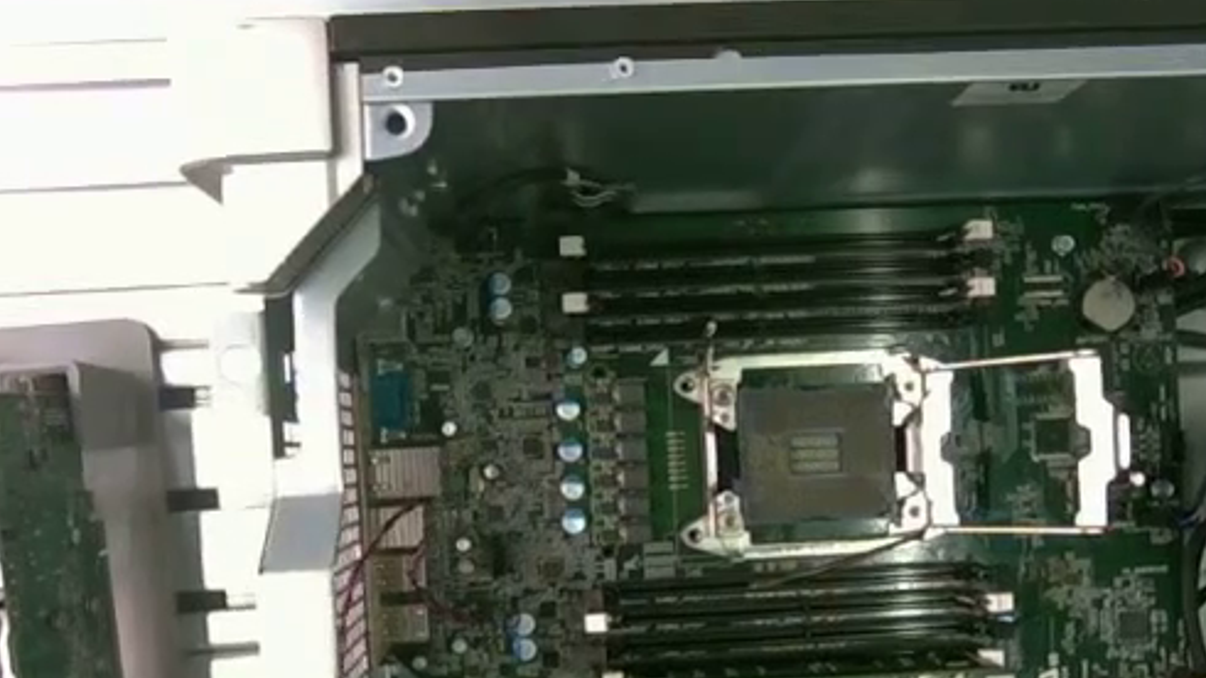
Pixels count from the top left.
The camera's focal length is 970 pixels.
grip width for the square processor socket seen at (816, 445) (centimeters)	5.8
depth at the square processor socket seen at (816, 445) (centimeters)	36.0
